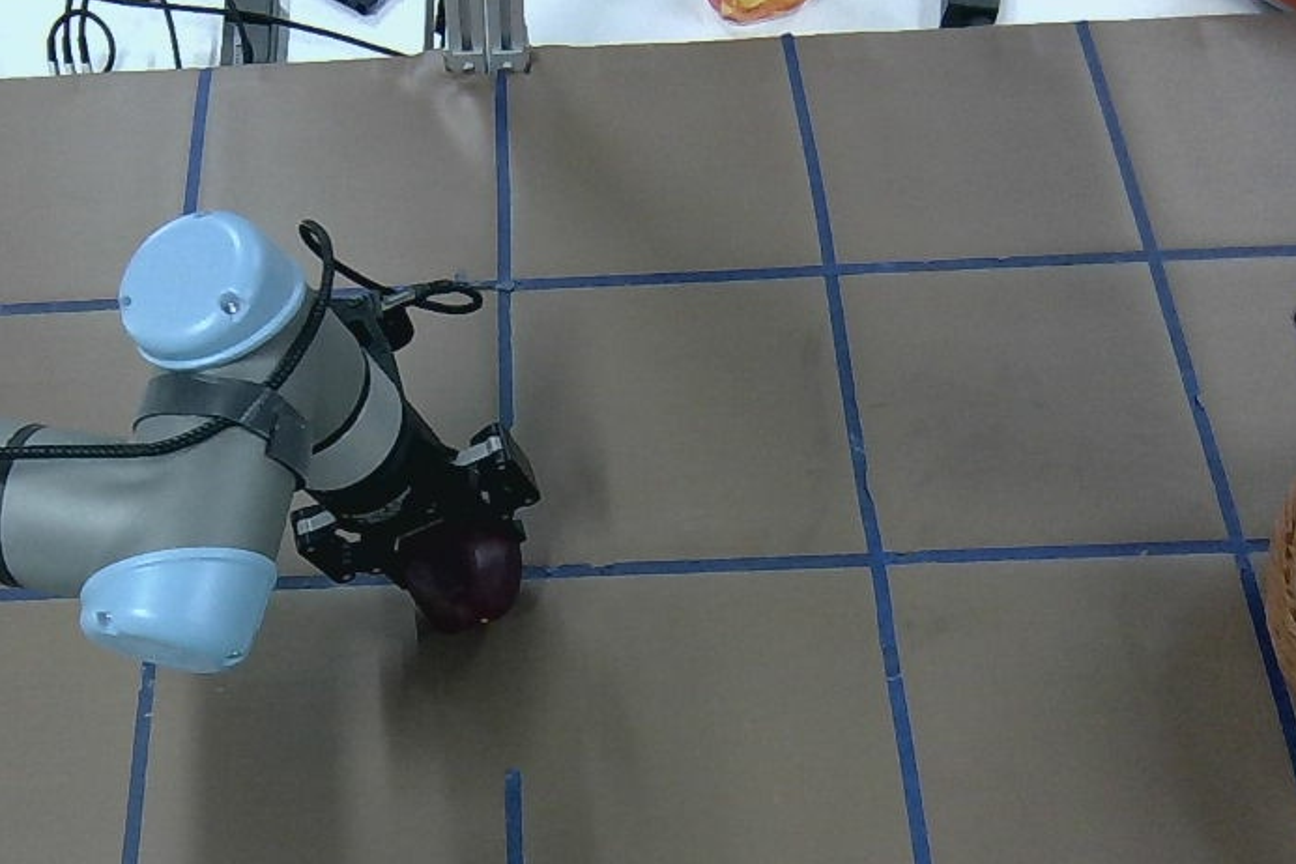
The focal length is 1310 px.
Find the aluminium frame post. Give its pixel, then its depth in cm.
(485, 25), 102.6 cm
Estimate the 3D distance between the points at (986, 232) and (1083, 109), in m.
0.148
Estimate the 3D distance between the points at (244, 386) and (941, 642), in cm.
50.6
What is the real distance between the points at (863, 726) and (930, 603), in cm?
10.0
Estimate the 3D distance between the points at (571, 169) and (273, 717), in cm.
49.7
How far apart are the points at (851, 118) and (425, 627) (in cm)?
54.3
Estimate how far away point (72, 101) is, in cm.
108.6
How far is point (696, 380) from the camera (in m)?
0.941
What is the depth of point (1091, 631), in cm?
84.2
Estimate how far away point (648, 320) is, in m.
0.959
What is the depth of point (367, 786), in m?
0.828
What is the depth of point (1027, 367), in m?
0.929
